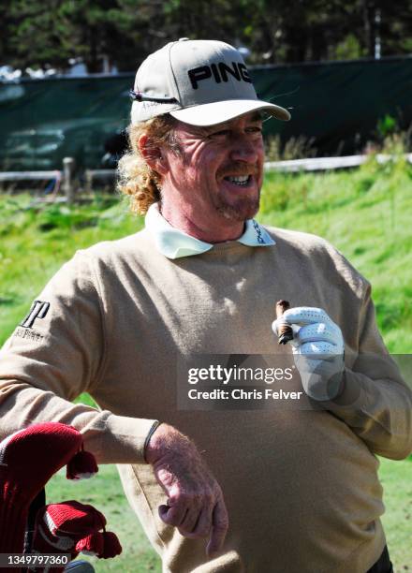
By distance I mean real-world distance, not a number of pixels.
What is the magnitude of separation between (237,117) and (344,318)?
1.83 feet

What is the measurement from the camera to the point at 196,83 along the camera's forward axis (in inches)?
95.9

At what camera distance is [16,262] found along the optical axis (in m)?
9.24

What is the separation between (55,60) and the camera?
36188mm

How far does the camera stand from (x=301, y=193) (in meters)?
9.33

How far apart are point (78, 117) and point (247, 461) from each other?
9756 mm

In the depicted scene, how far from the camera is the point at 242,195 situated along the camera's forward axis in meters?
2.45

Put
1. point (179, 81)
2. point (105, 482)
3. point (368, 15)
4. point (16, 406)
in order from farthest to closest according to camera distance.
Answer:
point (368, 15) → point (105, 482) → point (179, 81) → point (16, 406)

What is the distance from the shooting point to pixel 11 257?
9445 millimetres

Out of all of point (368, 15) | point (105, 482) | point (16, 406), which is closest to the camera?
point (16, 406)

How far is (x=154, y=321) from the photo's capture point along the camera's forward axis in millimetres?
2309

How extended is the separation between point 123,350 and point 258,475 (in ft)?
1.36

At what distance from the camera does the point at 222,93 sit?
2.44 meters

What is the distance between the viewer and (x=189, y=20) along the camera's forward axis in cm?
3034

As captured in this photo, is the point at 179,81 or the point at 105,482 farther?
the point at 105,482

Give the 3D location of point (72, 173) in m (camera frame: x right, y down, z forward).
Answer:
(-1.50, -1.27, 11.34)

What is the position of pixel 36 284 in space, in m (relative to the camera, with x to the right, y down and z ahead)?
(-1.42, -0.02, 8.49)

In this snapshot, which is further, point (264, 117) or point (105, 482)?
point (105, 482)

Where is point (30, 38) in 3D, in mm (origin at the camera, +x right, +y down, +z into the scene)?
(-6005, -8472, 34531)

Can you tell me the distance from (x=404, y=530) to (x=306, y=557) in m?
1.86

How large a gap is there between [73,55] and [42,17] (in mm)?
3039

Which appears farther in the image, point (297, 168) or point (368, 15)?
point (368, 15)

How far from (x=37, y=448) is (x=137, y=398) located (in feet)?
1.66
